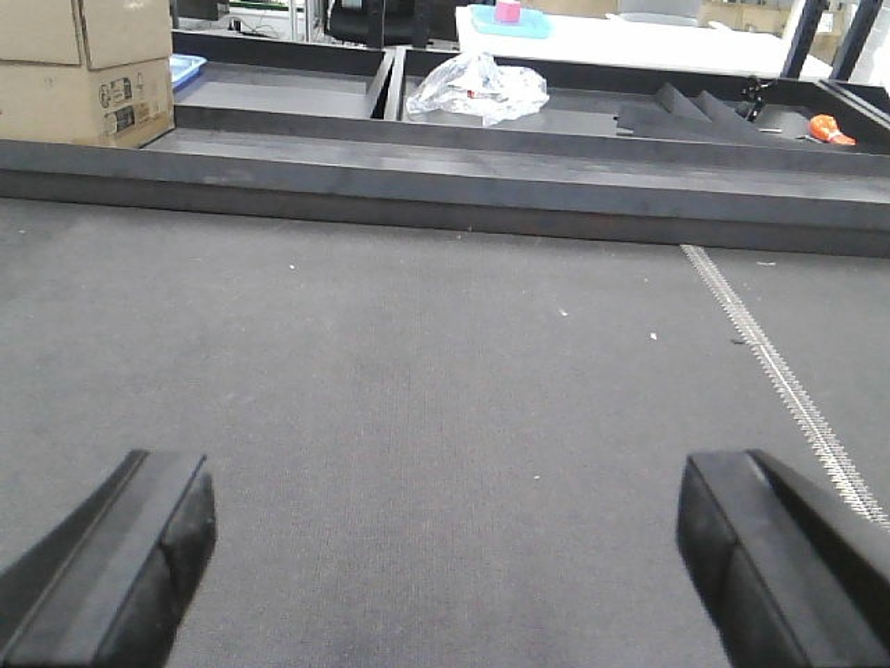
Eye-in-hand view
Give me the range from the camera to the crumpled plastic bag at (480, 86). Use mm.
Roughly 1637 mm from the viewpoint.
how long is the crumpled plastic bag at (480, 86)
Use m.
Somewhere around 0.308 m.
